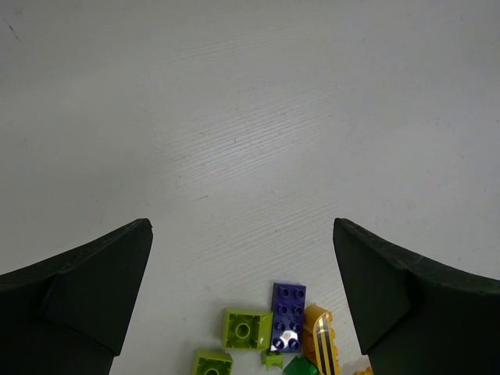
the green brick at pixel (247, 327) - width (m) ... 0.044
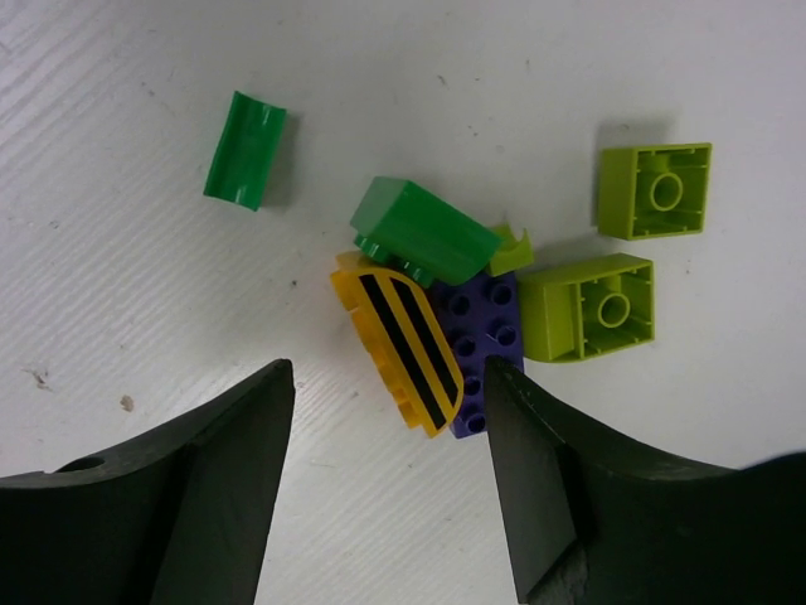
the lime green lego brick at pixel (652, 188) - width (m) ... 0.036
